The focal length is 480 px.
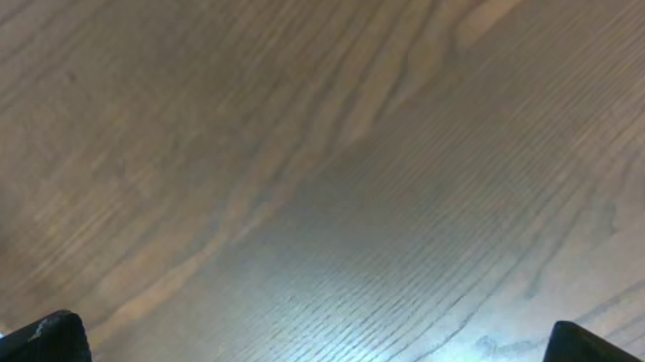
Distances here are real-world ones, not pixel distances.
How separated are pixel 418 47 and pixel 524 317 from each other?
22.1 cm

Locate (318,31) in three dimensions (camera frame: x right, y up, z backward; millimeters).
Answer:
(-3, 109, -350)

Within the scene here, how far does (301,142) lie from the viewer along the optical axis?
14.14 inches

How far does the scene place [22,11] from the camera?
13.78 inches

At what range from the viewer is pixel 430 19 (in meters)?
0.348

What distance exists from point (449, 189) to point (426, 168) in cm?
2.4

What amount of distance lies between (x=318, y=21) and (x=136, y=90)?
0.480 feet

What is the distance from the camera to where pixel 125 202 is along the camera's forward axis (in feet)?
1.200

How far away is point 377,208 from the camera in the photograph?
36.4 centimetres

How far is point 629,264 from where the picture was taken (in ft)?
1.201

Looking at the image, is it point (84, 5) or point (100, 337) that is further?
point (100, 337)

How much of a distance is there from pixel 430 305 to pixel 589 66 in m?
0.212

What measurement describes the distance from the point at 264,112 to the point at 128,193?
123 millimetres

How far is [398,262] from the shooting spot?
0.368 meters

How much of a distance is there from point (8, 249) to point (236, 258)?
0.603ft

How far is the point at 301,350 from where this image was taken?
0.377m

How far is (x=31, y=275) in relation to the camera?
37.4cm

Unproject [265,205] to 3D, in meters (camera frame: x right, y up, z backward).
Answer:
(-0.043, -0.019, -0.365)

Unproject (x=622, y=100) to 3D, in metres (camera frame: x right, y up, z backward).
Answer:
(0.219, 0.059, -0.353)
